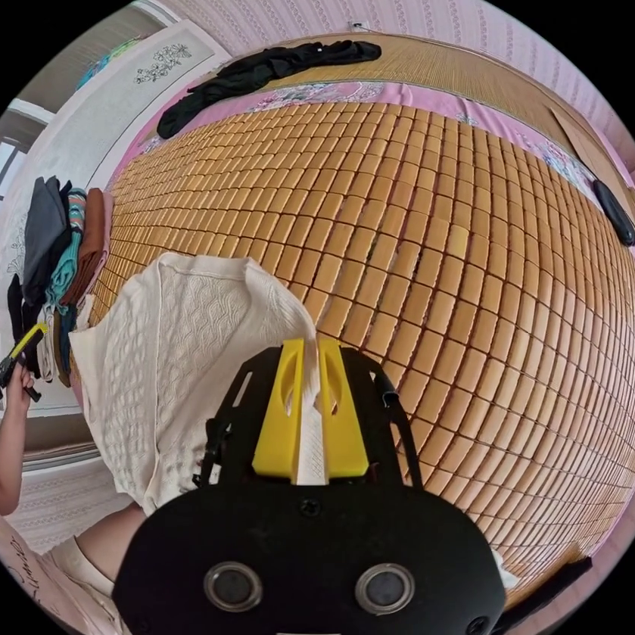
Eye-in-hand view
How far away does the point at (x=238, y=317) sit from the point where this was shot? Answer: 232 millimeters
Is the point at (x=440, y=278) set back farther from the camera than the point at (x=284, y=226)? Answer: no
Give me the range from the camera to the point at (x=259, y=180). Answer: 266 millimeters
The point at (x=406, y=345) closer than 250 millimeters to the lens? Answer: yes
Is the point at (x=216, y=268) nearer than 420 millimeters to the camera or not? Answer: yes
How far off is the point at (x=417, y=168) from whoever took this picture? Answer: 210 millimeters
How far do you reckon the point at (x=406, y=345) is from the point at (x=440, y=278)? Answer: 73 millimeters
